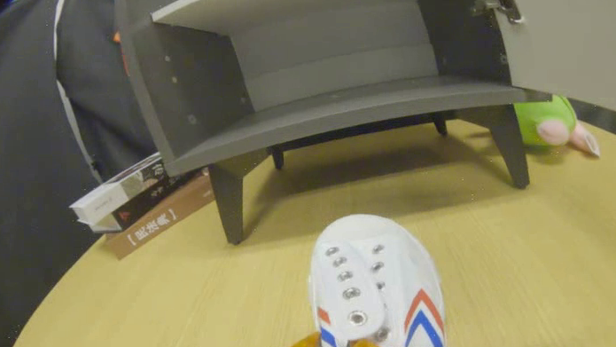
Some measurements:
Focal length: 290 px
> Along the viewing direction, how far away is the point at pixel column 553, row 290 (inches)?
5
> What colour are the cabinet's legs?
The cabinet's legs are black or very dark grey.
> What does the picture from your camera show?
It shows a white shoe on a wooden surface in front of a small open cabinet, with books beside it.
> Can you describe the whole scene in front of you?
A small dark grey cabinet on tapered legs stands on a light wooden surface with its door open and no items visible inside. A white shoe with red and blue stripes is in front of it, with books to the left and a green and pink soft-looking object to the right. Dark fabric hangs in the background on the left.
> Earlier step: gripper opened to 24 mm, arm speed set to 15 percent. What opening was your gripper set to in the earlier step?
It was opened to 24 mm.
